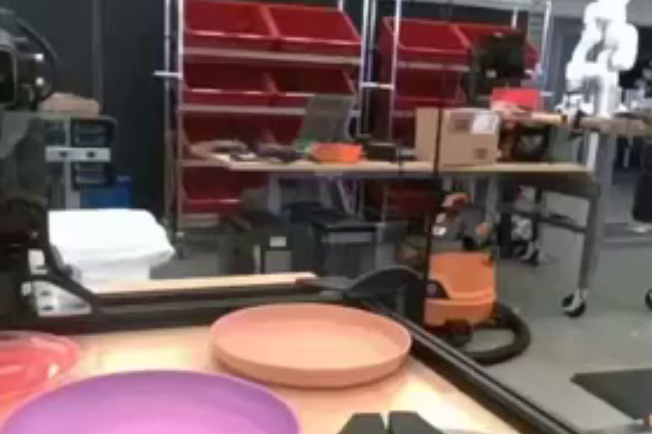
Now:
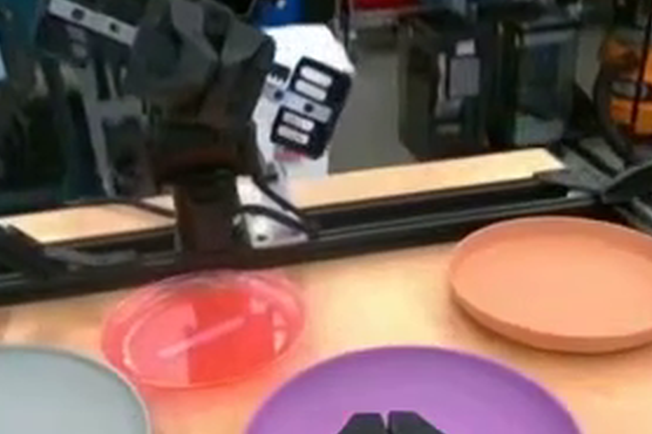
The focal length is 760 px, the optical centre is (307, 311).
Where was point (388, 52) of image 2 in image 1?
[210, 249]
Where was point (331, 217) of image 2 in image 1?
[116, 300]
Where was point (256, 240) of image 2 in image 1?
[43, 310]
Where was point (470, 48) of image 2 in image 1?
[282, 241]
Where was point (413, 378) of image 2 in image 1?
[167, 394]
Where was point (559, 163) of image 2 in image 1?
[319, 276]
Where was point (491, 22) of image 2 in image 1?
[302, 223]
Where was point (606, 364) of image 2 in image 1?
[335, 395]
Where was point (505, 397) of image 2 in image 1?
[243, 403]
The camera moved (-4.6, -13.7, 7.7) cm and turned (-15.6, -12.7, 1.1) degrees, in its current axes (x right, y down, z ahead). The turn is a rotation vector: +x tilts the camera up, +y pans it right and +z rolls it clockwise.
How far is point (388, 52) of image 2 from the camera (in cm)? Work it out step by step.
Same point in image 1: (210, 249)
Lens distortion: small
Without the rotation = (210, 249) rotated by (15.6, 12.7, -1.1) degrees = (376, 31)
Parallax in y = 31 - 52 = -21 px
Pixels from centre = 31 - 311 = -280 px
Depth = (focal length * move down - pixels from centre * move ahead) / parallax = (760 * (-13.7) - (-280) * 7.7) / (-21) = (-10412 - (-2156)) / (-21) = -8256 / (-21) = 393.1 cm
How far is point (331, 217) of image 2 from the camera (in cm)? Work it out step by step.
Same point in image 1: (116, 300)
Lens distortion: small
Without the rotation = (116, 300) rotated by (15.6, 12.7, -1.1) degrees = (283, 92)
Parallax in y = 92 - 217 = -125 px
Pixels from centre = 92 - 311 = -219 px
Depth = (focal length * move down - pixels from centre * move ahead) / parallax = (760 * (-13.7) - (-219) * 7.7) / (-125) = (-10412 - (-1686.3)) / (-125) = -8725.7 / (-125) = 69.8 cm
